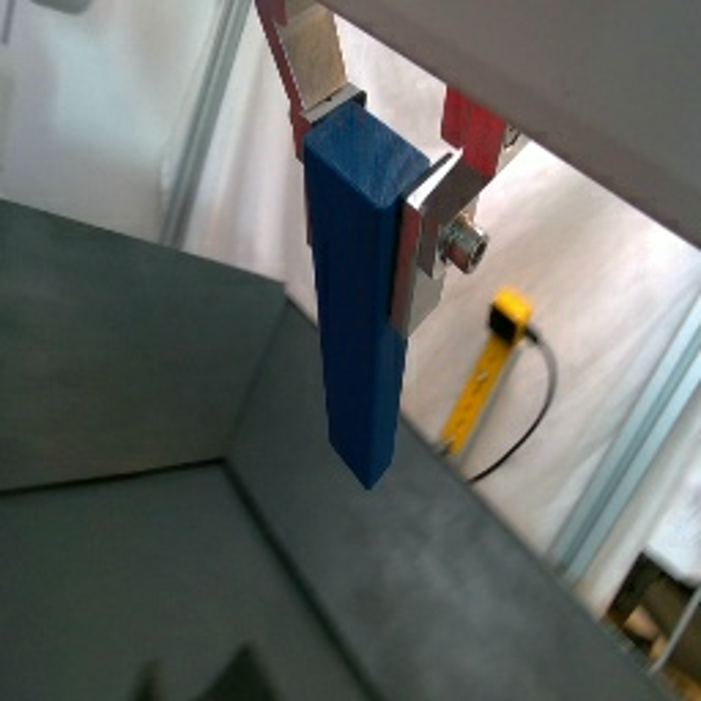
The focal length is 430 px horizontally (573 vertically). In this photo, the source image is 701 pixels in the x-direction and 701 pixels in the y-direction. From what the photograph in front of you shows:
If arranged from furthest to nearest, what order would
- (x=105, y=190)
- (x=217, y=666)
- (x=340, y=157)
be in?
(x=105, y=190) → (x=217, y=666) → (x=340, y=157)

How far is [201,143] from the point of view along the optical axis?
963 mm

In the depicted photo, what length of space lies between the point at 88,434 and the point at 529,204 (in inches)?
22.63

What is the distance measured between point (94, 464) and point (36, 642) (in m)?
0.149

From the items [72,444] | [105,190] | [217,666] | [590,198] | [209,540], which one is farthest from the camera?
[105,190]

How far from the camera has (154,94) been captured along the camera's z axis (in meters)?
0.955

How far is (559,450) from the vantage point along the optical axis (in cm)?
55.2

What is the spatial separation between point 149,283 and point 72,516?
0.693ft

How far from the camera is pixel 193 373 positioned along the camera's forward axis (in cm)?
54.7

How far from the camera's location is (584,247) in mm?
545

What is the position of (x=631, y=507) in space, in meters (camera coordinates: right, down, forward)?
(0.330, 0.132, 0.485)

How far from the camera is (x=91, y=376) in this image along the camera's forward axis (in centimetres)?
44.8

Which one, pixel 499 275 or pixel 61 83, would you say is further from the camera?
pixel 61 83

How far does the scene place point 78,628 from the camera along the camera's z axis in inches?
13.27

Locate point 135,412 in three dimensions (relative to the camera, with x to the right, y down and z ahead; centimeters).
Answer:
(-23.3, 4.9, 48.1)

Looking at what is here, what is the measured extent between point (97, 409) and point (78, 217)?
25.06 inches

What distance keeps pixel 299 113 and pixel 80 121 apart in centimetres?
97.8

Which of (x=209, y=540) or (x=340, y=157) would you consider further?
(x=209, y=540)

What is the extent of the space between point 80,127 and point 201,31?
1.020ft

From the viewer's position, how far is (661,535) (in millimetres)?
475

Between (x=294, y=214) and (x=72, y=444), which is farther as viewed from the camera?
(x=294, y=214)

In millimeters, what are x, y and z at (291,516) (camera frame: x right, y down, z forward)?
(-62, 149, 523)

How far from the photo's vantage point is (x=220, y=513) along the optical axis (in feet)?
1.669
